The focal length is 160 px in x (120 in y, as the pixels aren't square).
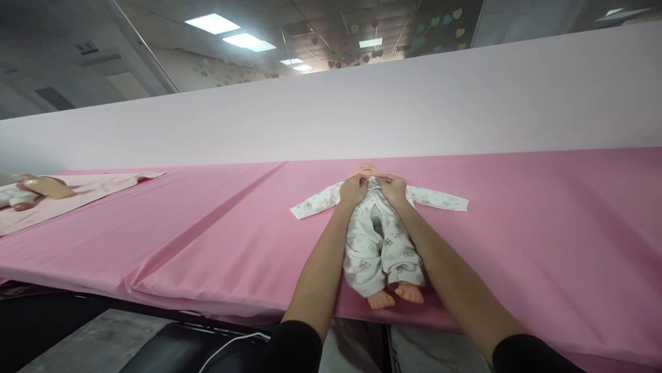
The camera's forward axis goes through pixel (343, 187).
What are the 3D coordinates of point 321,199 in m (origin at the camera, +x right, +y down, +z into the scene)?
(-0.066, 0.050, 0.486)

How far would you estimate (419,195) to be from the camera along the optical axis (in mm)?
460

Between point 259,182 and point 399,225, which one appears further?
point 259,182

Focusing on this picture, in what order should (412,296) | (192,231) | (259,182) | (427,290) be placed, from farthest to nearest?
(259,182) → (192,231) → (427,290) → (412,296)

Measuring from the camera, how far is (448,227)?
0.413 metres

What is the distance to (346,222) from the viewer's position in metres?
0.349

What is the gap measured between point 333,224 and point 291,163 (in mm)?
709

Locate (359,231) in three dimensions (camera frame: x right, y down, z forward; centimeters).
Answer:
(3.2, 11.7, 32.8)

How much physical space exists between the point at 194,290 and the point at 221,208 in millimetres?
302

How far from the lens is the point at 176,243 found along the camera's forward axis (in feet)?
1.334

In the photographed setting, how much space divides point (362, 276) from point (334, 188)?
0.296 m

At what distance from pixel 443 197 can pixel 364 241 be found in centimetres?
31.0

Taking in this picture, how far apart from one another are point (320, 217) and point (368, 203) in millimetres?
165

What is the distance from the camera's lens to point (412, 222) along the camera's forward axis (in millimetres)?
328

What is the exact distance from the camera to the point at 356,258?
0.948 ft

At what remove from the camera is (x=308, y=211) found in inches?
18.60

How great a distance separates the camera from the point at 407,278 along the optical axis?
0.824 ft

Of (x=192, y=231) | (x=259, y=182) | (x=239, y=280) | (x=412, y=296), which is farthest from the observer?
(x=259, y=182)

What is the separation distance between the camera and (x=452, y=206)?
0.449 meters

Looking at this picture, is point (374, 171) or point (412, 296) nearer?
point (412, 296)

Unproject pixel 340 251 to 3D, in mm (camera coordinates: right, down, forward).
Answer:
(-6, 157, 301)

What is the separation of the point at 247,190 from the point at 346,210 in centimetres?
49.2

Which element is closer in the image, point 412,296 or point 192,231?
point 412,296
